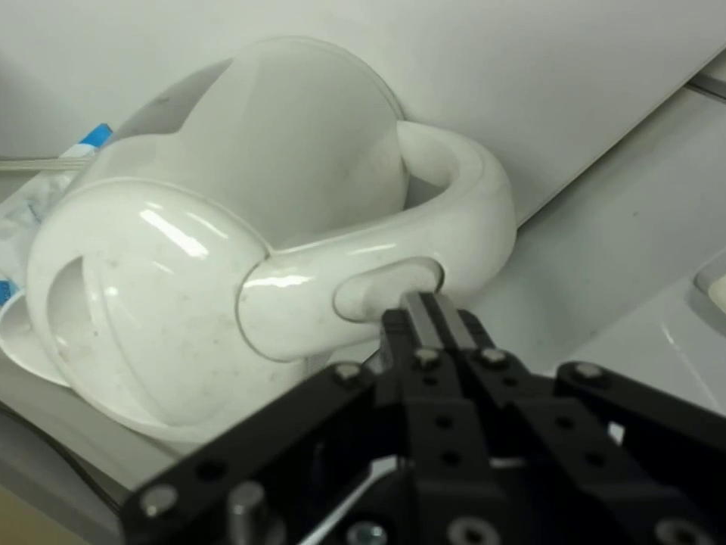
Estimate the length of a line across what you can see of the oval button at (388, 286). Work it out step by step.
Real span ≈ 3.7 cm
Edge pixels: (336, 313), (437, 262)
Apparent span = √((437 − 336)² + (313 − 262)²) = 113 px
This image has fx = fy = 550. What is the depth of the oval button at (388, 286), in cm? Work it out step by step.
Distance = focal length × real span ÷ apparent span = 550 × 3.7 ÷ 113 = 18.0 cm
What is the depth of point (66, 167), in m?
0.441
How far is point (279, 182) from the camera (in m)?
0.208
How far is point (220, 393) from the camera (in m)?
0.197
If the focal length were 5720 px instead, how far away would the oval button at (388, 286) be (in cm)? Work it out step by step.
Distance = focal length × real span ÷ apparent span = 5720 × 3.7 ÷ 113 = 187.3 cm
